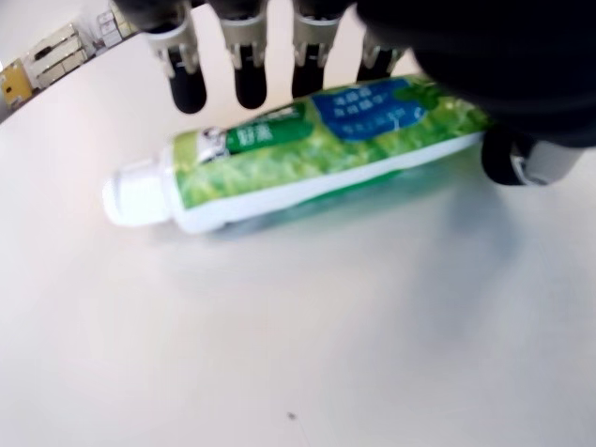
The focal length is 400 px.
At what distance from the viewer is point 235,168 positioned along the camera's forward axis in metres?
0.088

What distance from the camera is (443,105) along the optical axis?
91mm

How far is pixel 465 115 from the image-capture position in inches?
3.58

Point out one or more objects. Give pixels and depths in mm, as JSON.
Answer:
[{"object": "toothpaste", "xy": [298, 153], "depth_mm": 89}]

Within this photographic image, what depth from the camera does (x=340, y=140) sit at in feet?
0.293
